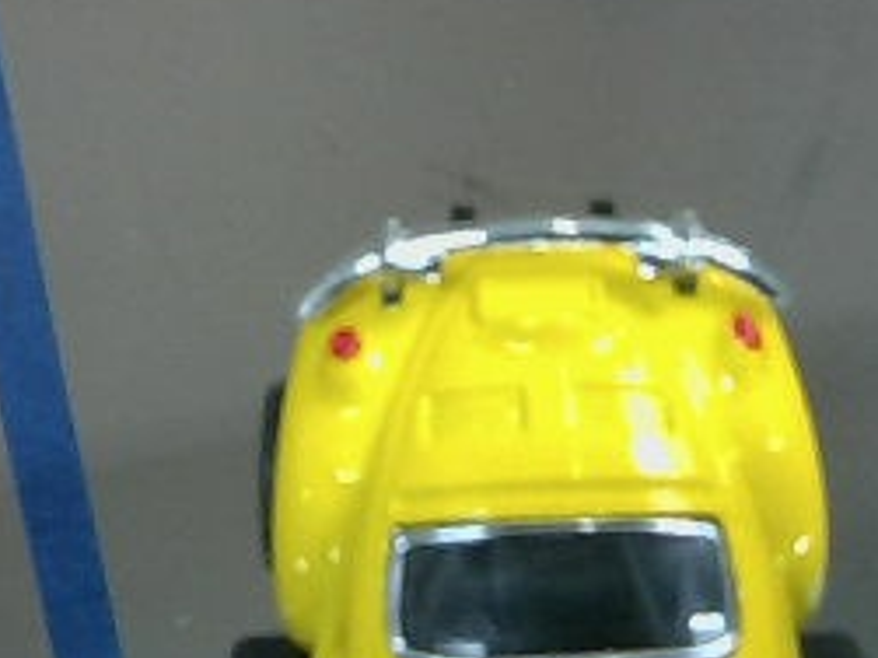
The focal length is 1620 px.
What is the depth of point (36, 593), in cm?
25.9
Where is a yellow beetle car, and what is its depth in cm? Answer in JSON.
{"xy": [543, 519], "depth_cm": 12.2}
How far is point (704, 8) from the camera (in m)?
0.244
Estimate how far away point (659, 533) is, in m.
0.122
